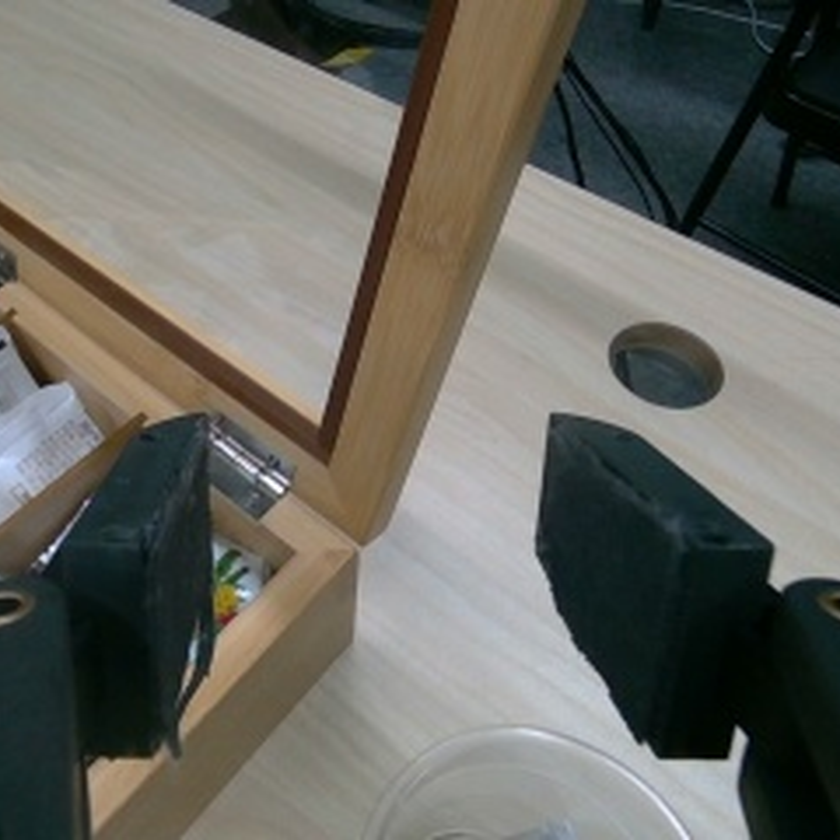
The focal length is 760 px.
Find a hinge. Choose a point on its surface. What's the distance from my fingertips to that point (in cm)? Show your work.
Where the fingertips would meet: at (370, 463), depth ≈ 11.2 cm
Hinge: at (253, 470), depth ≈ 22.6 cm
Ahead = object depth − fingertip depth = 22.6 − 11.2 = 11.4 cm
Right of the fingertips ≈ -2.6 cm
Down from the fingertips ≈ 0.9 cm
Distance = √(ahead² + right² + down²) = √(11.4² + (-2.6)² + 0.9²) = 11.7 cm
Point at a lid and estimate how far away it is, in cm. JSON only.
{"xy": [155, 152], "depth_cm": 22.5}
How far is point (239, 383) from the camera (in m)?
0.225
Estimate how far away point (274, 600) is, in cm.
20.2
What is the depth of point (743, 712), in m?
0.072
